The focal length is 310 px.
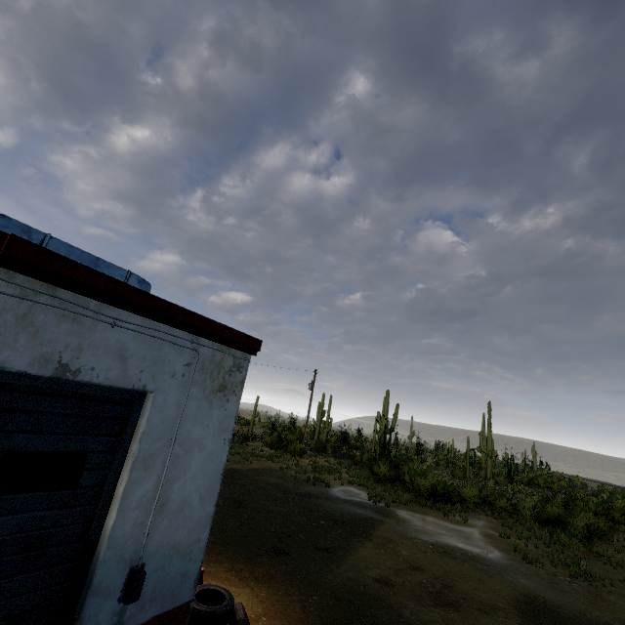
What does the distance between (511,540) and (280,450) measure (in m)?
17.6

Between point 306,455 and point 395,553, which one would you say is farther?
point 306,455

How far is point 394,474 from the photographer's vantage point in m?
23.5

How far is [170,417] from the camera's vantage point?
148 inches

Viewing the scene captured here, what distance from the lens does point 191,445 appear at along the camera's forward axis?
4000 millimetres

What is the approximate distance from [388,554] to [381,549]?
0.96ft

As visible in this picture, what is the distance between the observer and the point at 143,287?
4832 mm

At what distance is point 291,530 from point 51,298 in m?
10.3

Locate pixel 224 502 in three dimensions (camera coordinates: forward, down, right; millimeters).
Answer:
(11422, 6942, -3230)

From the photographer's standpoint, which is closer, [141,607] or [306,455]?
[141,607]

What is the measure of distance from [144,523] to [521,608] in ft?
31.9

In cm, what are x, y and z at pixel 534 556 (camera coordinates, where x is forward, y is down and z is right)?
(1277, 995, 908)

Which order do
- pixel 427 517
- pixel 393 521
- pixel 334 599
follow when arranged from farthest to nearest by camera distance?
pixel 427 517 > pixel 393 521 > pixel 334 599

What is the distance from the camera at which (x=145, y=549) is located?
3.48m

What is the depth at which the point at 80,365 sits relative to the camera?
3020 mm

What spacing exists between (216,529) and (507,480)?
41.3 metres

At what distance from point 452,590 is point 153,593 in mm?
8146

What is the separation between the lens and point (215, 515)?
9969mm

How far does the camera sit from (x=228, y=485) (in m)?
13.9

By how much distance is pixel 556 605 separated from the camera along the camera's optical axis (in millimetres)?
8336

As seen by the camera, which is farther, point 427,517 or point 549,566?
point 427,517

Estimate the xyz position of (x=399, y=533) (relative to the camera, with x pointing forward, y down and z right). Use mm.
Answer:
(12164, 8610, 3402)

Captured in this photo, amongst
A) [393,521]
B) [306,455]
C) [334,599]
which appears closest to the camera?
[334,599]
